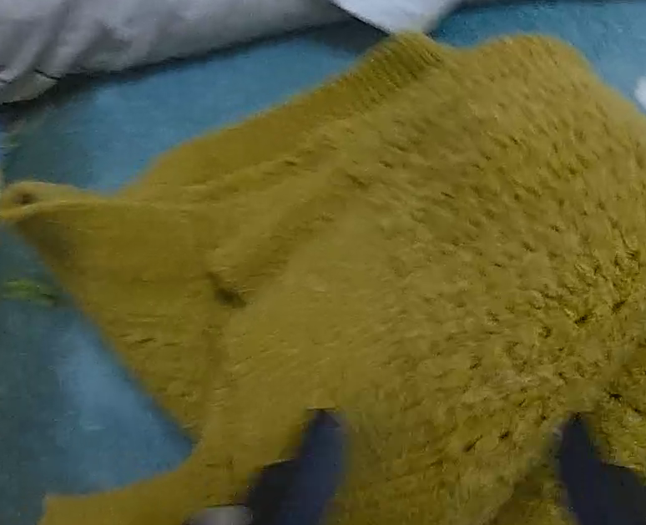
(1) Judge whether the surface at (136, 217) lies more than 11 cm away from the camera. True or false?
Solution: true
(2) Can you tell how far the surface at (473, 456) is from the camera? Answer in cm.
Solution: Depth: 11.2 cm.
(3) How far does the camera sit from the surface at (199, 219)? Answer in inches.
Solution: 8.2 in.
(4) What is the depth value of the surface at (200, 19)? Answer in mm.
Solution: Approximately 255 mm.
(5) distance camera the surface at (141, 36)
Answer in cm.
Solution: 25.6 cm.
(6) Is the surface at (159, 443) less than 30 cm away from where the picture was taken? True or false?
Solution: true
